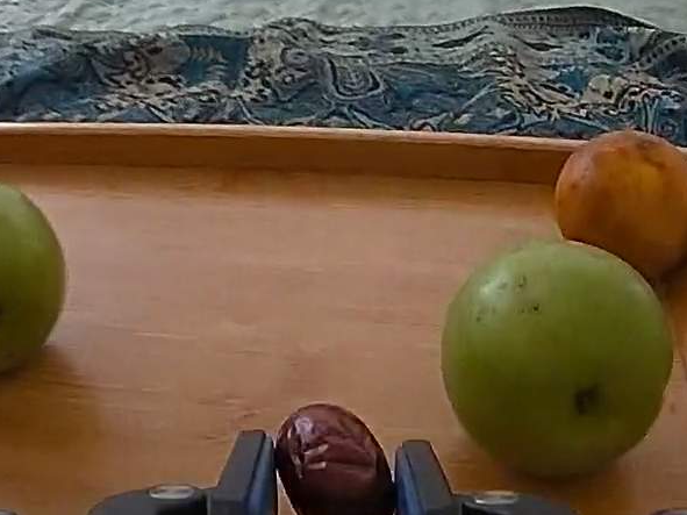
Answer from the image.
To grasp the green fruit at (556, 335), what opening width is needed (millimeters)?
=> Close to 54 mm.
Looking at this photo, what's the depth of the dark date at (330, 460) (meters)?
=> It's roughly 0.123 m from the lens.
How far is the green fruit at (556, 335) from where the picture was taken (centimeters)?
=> Its depth is about 18.4 cm.
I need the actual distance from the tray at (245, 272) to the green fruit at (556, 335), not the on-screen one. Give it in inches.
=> The distance is about 5.4 in.
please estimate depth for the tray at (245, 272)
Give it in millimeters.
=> 297 mm.
